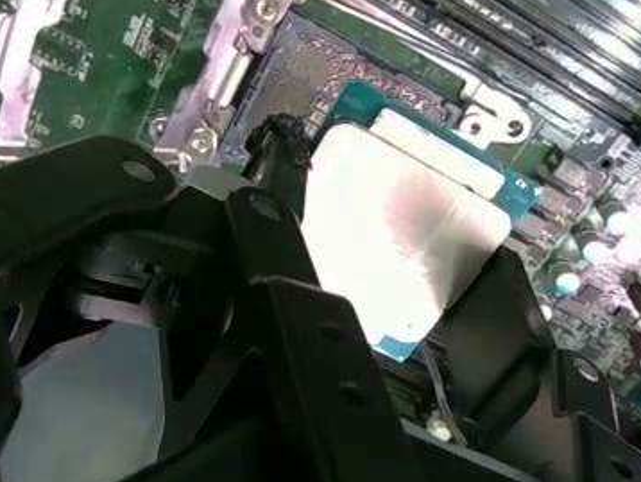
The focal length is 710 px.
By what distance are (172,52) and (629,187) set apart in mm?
149

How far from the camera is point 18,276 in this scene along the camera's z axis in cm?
8.1

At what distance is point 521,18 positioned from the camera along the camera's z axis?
200 millimetres

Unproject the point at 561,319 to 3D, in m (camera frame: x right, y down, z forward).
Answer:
(0.086, 0.028, 0.252)

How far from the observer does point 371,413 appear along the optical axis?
7.5 centimetres

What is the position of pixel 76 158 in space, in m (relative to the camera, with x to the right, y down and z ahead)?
(-0.034, -0.011, 0.100)

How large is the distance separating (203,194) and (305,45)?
0.340 ft

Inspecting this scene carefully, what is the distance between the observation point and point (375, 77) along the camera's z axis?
0.211 m

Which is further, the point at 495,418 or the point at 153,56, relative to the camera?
the point at 153,56

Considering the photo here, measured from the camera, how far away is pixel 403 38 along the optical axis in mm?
207

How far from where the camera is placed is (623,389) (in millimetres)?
266

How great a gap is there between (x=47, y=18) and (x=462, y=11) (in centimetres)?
10.9

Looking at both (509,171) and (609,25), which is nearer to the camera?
(509,171)

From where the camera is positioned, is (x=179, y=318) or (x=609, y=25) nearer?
(x=179, y=318)

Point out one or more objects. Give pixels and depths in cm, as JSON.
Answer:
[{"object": "socket", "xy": [303, 76], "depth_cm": 21.2}, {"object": "cpu", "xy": [401, 228], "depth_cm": 14.4}]

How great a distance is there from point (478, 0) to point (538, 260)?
0.294ft

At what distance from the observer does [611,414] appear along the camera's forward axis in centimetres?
10.7

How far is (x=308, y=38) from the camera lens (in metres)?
0.206
